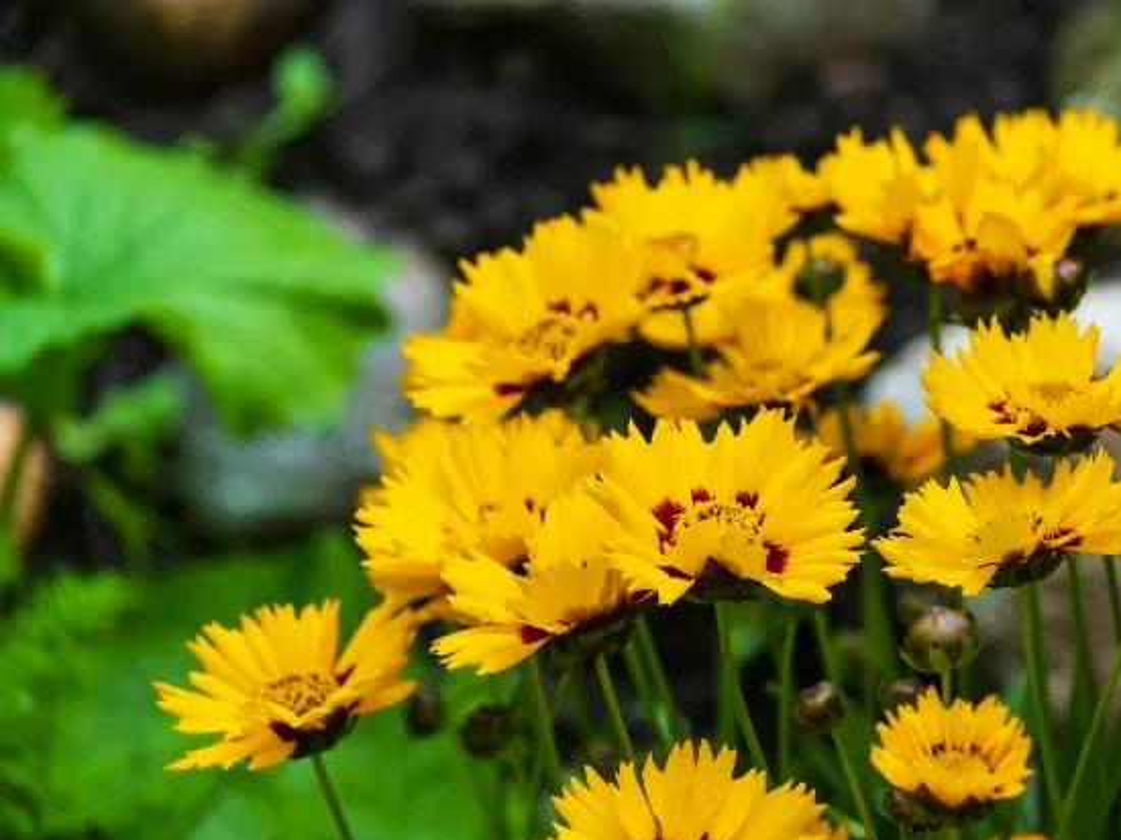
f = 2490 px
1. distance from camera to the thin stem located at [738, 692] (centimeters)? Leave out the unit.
40.7
